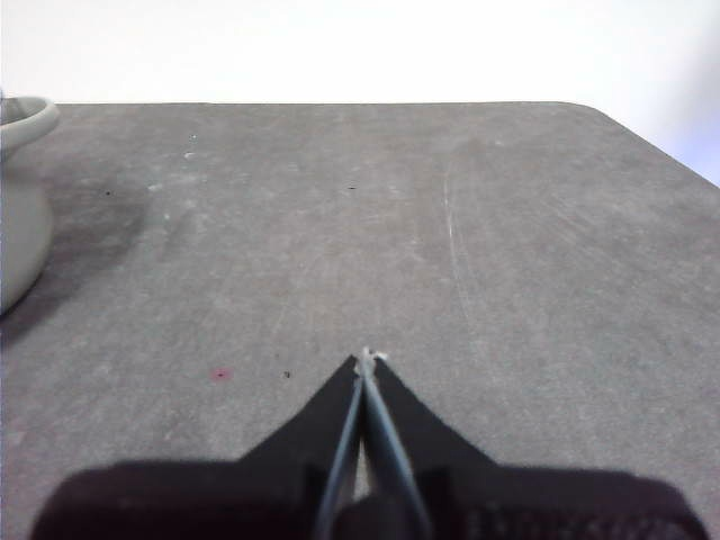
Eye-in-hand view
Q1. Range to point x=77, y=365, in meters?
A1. 0.29

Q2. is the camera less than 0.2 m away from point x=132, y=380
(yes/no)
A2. No.

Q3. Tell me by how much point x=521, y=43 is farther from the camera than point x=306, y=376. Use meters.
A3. 0.41

